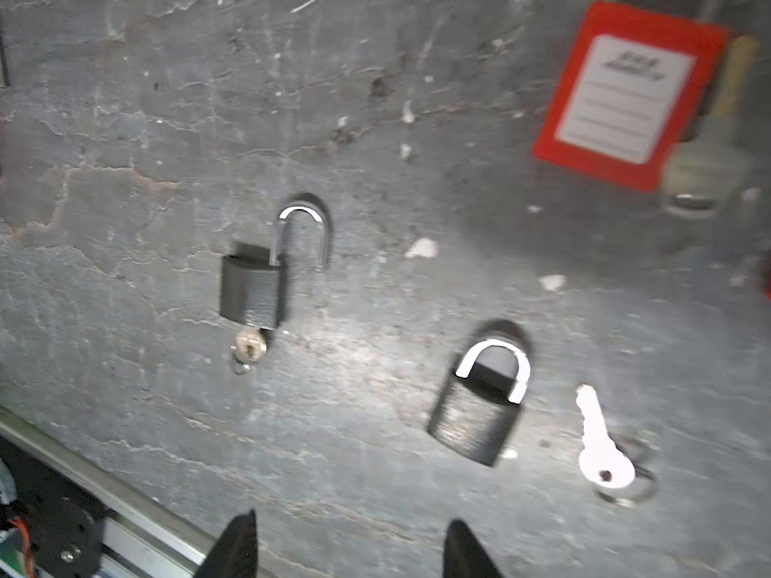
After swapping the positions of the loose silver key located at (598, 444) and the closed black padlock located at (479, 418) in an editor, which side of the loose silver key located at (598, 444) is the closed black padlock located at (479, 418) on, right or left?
right
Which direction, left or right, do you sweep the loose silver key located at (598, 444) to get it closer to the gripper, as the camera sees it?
left
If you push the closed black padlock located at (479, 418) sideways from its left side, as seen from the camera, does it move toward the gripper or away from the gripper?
away from the gripper
